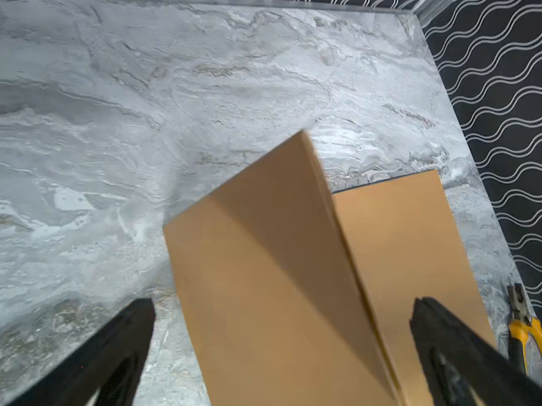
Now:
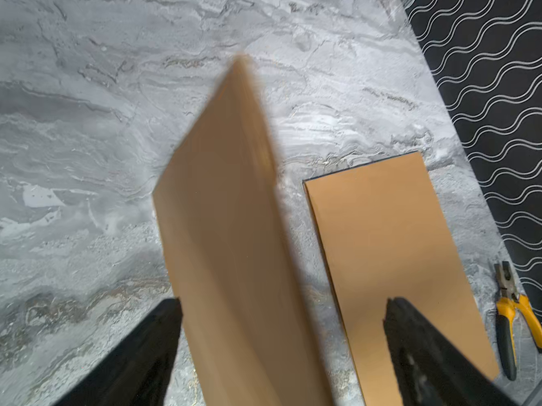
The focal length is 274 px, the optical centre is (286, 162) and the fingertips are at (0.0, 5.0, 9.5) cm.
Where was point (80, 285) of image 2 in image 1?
[107, 292]
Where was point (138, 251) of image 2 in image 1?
[165, 259]
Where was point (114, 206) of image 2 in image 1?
[143, 212]
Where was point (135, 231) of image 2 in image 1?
[162, 239]
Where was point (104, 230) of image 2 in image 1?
[132, 236]
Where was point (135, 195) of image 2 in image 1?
[163, 202]
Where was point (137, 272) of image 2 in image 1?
[163, 281]
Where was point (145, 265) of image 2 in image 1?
[171, 274]
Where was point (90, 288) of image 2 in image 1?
[117, 296]
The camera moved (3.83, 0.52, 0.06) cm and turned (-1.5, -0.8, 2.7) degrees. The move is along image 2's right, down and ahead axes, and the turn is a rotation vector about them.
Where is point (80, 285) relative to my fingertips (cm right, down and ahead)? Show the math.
In image 1: (107, 292)
Lens distortion: small
With the camera's turn undone = (107, 292) rotated by (1.5, 0.8, -2.7) degrees = (121, 290)
Shift in x = 121 - 80 = 41 px
Pixels from centre = 121 - 286 = -165 px
Depth = (focal length * move right - pixels from centre * move ahead) / shift = (274 * 3.83 - (-165) * 0.06) / 41 = (1049.42 - (-9.9)) / 41 = 1059.32 / 41 = 25.8 cm
Right of the camera ~ -19.4 cm
Down from the camera ~ 10.9 cm
Offset = (right, down, depth) - fingertips = (-19.4, 10.9, 25.8) - (0.0, 5.0, 9.5) = (-19.4, 5.9, 16.3) cm
Between the fingers? no
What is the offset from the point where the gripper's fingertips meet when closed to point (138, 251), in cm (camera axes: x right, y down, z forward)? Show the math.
In image 1: (165, 259)
Lens distortion: small
With the camera's turn undone = (165, 259) rotated by (1.5, 0.8, -2.7) degrees = (175, 256)
Shift in x = 175 - 138 = 37 px
Pixels from centre = 175 - 286 = -111 px
Depth = (focal length * move right - pixels from centre * move ahead) / shift = (274 * 3.83 - (-111) * 0.06) / 37 = (1049.42 - (-6.66)) / 37 = 1056.08 / 37 = 28.5 cm
Right of the camera ~ -15.3 cm
Down from the camera ~ 8.7 cm
Offset = (right, down, depth) - fingertips = (-15.3, 8.7, 28.5) - (0.0, 5.0, 9.5) = (-15.3, 3.7, 19.0) cm
Between the fingers? no
